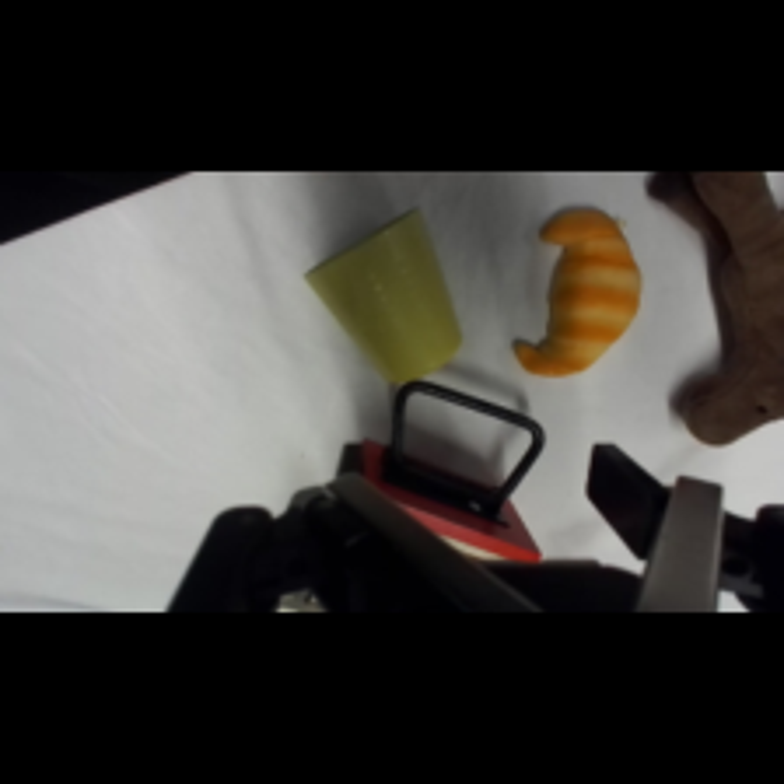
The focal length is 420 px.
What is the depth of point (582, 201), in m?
0.280
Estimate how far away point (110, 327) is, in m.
0.311
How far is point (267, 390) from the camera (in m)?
0.322
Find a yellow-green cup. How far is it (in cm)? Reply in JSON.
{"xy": [390, 292], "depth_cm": 23.4}
